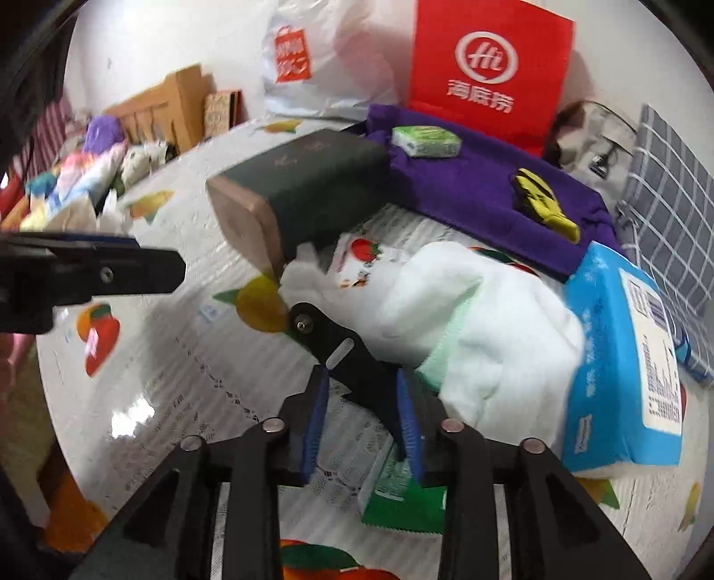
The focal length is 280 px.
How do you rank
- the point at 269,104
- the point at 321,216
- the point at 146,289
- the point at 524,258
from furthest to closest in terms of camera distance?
1. the point at 269,104
2. the point at 524,258
3. the point at 321,216
4. the point at 146,289

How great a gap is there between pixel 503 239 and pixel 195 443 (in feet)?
0.77

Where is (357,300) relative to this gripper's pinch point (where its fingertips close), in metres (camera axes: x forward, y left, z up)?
(0.035, 0.005, 0.038)

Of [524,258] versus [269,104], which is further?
[269,104]

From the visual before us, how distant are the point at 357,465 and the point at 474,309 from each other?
93mm

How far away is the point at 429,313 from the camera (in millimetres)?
119

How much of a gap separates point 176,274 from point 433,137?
1.017 feet

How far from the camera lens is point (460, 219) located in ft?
0.70

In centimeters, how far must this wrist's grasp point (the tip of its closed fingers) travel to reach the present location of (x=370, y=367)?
0.7

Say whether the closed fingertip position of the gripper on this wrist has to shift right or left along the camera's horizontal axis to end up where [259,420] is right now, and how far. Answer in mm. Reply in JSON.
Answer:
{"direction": "left", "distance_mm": 56}

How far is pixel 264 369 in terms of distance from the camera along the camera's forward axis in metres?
0.15

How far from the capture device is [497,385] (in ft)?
0.33

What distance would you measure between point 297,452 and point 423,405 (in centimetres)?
4.6

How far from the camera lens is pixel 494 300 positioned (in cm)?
11.1

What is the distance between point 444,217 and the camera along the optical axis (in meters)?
0.22

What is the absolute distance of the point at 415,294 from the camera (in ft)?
0.39

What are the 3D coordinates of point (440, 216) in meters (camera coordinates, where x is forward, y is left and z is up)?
(0.221, -0.066, 0.075)

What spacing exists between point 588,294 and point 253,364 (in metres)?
0.23

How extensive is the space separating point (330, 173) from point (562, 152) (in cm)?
37.5

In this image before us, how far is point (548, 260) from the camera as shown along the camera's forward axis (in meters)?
0.19

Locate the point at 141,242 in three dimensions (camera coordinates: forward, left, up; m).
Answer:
(0.206, 0.224, 0.062)

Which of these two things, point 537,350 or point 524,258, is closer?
point 537,350

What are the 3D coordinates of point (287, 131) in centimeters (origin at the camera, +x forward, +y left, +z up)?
(35.2, 11.6, 26.6)

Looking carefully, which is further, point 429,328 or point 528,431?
point 429,328

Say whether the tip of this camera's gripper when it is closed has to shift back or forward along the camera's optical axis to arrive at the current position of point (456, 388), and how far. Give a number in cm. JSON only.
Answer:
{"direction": "back", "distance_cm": 2.0}

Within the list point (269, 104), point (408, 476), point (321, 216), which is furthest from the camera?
point (269, 104)

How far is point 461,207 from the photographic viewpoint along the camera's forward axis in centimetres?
20.5
